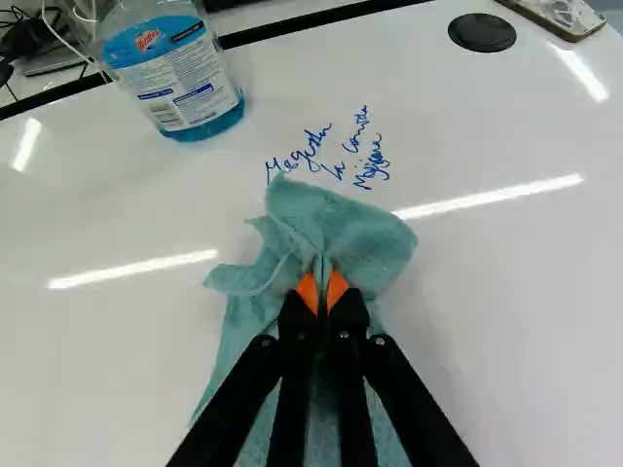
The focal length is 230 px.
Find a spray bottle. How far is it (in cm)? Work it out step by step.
Location: (180, 83)
Opposite edges: (131, 95), (213, 35)
Apparent size = sqrt((213 - 131)^2 + (95 - 35)^2) = 102 px
Real size: about 10.1 cm
Depth = focal length * real size / apparent size = 230 * 10.1 / 102 = 22.8 cm
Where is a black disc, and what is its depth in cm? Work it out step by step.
Location: (482, 32)
Opposite edges: (448, 33), (516, 33)
Apparent size = 516 - 448 = 68 px
Real size: about 9.2 cm
Depth = focal length * real size / apparent size = 230 * 9.2 / 68 = 31.1 cm
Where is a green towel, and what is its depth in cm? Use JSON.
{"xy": [341, 229], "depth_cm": 16.4}
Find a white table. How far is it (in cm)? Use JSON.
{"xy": [506, 321], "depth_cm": 19.1}
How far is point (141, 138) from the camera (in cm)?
30.4
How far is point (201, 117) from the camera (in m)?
0.263
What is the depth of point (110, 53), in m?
0.193
